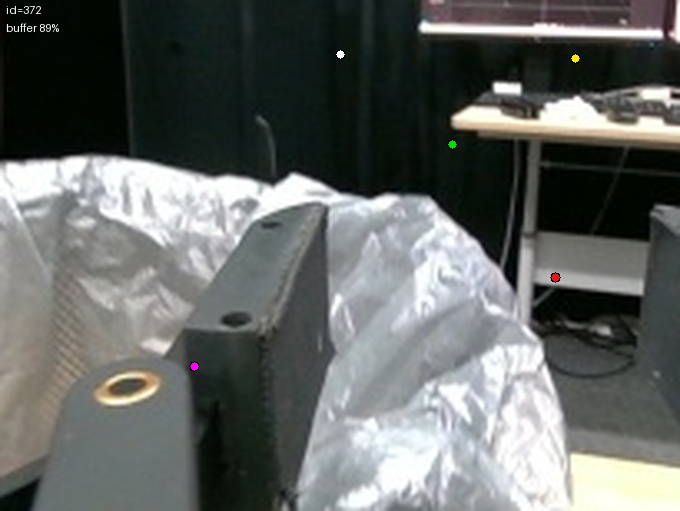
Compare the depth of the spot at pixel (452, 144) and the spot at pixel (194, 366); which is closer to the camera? spot at pixel (194, 366)
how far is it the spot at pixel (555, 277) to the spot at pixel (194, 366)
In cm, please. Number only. 186
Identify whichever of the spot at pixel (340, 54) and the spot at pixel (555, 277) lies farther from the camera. spot at pixel (340, 54)
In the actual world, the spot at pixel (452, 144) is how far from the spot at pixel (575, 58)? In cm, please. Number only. 43
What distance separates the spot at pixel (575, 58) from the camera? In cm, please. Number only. 184
